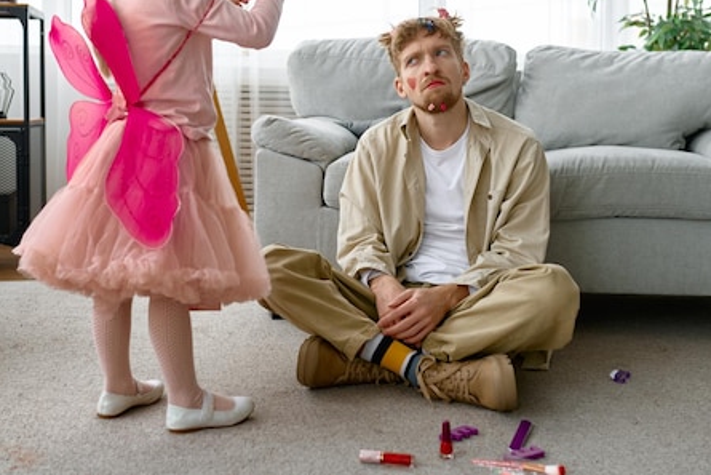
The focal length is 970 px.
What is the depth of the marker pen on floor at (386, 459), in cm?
154.5
